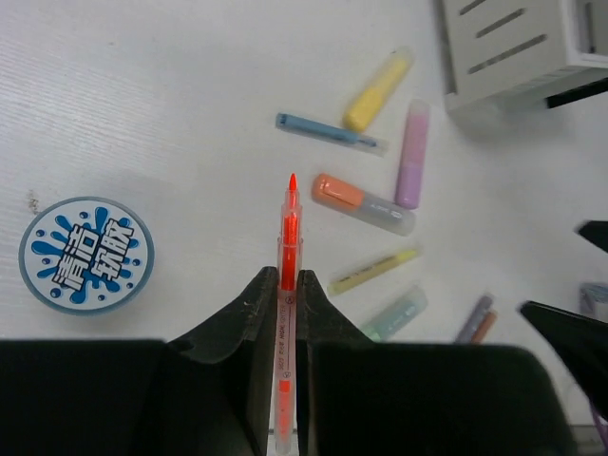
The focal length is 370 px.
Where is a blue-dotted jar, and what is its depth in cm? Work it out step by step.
Location: (87, 249)
Edges: (86, 197), (86, 313)
Apparent size = 313 - 197 = 116 px
Actual size ~ 6.1 cm
Depth = focal length * actual size / apparent size = 370 * 6.1 / 116 = 19.5 cm
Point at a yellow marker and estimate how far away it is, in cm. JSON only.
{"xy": [372, 99], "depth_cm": 35.2}
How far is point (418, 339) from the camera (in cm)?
38.8
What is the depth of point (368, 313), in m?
0.359
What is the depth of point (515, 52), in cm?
34.6
